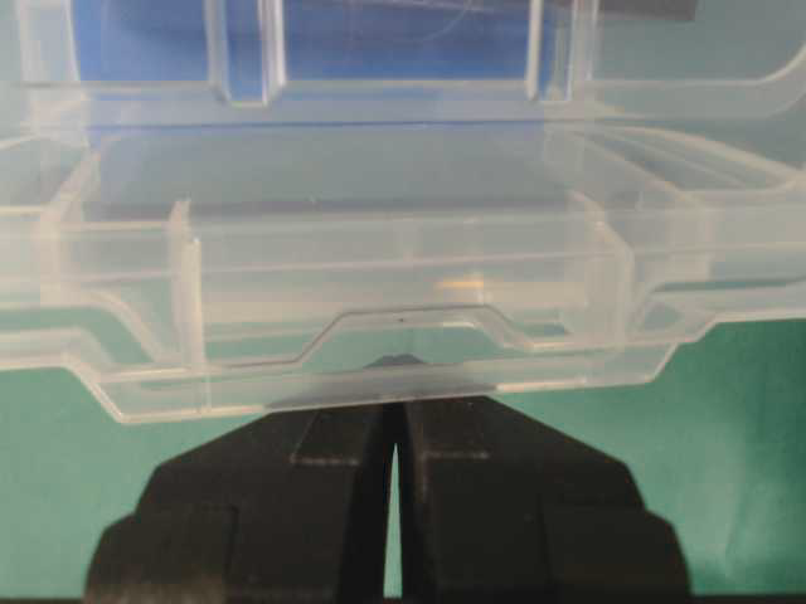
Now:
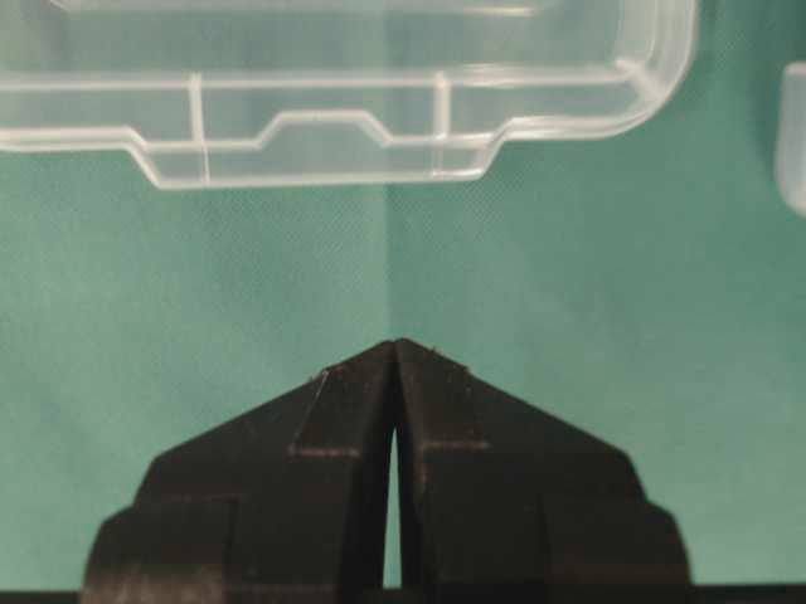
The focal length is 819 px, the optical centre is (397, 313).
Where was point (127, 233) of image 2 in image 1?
out of view
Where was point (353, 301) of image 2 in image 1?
out of view
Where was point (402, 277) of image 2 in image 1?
out of view
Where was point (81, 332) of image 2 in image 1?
out of view
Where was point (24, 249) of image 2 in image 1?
out of view
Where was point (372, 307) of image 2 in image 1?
out of view
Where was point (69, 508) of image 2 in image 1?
out of view
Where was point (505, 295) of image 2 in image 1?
out of view
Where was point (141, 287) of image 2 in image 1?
out of view
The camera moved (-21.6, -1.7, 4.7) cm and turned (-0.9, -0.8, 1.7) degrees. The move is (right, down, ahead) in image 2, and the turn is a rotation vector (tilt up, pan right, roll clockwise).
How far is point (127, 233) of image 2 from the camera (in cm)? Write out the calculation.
In image 1: out of view, so can't triangulate
Estimated depth ~ 23.0 cm
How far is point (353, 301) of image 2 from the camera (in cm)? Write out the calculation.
In image 1: out of view, so can't triangulate
Estimated depth ~ 24.3 cm
